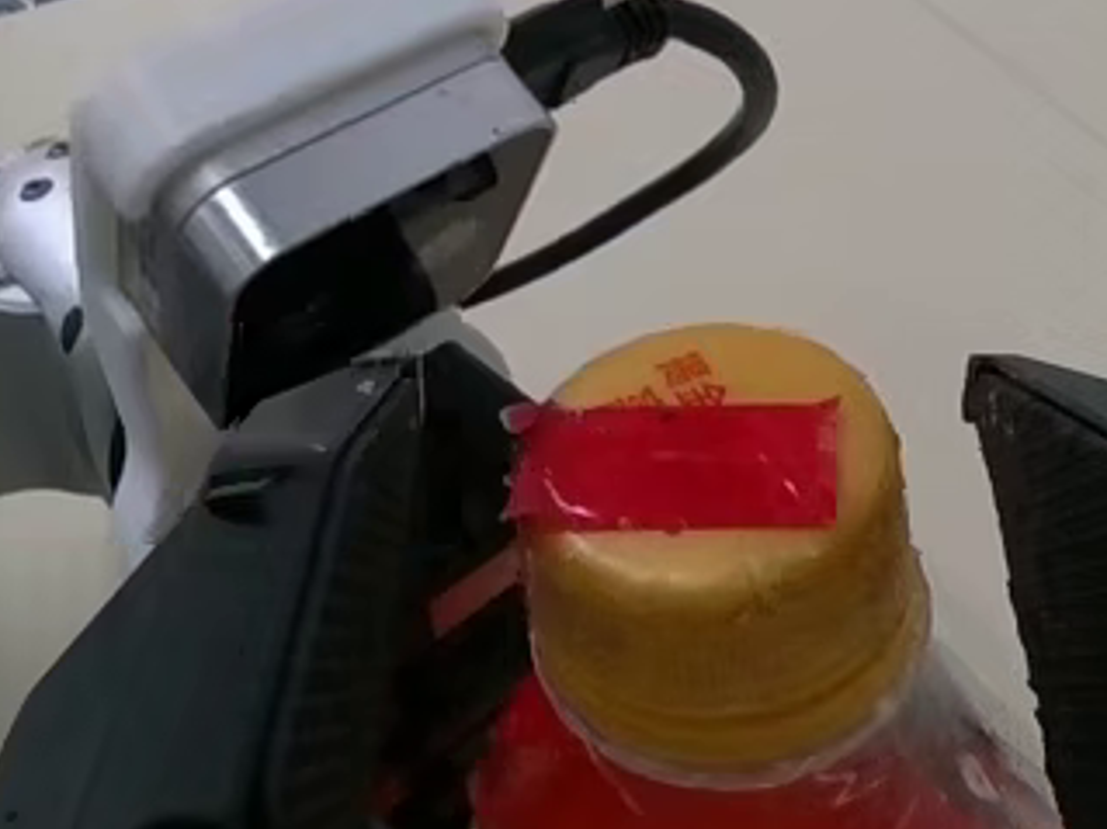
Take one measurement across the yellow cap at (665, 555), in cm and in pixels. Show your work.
Real size ≈ 2.6 cm
Endpoints: (527, 575), (905, 521)
Size in pixels = sqrt((905 - 527)^2 + (575 - 521)^2) = 382 px
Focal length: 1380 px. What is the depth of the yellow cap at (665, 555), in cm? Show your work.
Distance = focal length * real size / size in pixels = 1380 * 2.6 / 382 = 9.4 cm
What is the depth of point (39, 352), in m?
0.206
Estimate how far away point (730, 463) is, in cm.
9.4
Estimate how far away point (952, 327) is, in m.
0.371
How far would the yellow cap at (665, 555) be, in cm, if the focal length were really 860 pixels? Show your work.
Distance = focal length * real size / size in pixels = 860 * 2.6 / 382 = 5.9 cm
